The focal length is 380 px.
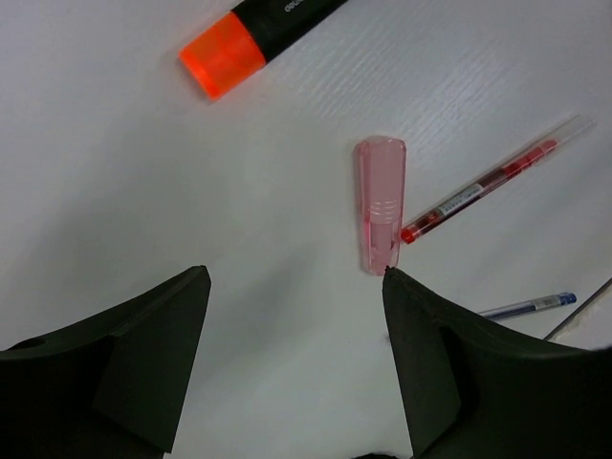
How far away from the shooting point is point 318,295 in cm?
24.3

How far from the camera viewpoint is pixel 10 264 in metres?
0.197

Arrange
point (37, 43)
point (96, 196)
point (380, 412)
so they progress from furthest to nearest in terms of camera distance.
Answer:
point (380, 412) > point (96, 196) > point (37, 43)

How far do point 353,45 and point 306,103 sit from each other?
39 millimetres

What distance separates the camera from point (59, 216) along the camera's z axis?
0.194m

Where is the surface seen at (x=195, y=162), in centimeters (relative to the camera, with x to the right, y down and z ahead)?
(-6.1, -3.6, 19.9)

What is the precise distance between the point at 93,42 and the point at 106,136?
42 mm

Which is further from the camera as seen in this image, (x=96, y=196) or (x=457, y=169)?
(x=457, y=169)

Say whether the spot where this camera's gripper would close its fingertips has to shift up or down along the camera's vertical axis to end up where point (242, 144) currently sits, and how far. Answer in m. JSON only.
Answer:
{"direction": "up", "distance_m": 0.064}

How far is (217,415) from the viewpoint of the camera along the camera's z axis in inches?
10.14

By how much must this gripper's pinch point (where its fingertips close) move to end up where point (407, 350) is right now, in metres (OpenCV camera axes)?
(0.037, 0.018, -0.035)

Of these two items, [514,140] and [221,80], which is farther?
[514,140]

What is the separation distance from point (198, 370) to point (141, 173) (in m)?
0.131

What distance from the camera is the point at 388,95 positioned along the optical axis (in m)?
0.209

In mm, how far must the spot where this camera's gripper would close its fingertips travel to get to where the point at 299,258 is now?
81

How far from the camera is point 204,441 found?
0.263 metres

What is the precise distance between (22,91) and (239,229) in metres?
0.121

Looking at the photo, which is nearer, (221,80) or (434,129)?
(221,80)

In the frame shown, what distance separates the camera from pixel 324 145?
211mm

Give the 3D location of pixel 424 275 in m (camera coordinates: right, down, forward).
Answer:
(0.078, 0.031, 0.254)

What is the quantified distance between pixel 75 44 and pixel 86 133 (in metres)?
0.040

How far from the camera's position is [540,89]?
0.227 metres

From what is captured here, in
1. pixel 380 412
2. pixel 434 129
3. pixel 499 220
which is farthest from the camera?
pixel 380 412

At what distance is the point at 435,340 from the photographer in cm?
8.9

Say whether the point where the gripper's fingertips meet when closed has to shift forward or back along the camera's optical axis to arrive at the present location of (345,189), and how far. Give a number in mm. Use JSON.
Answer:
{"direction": "forward", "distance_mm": 73}

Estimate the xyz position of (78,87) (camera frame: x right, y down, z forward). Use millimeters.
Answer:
(-110, -68, 177)

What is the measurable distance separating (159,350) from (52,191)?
135 mm
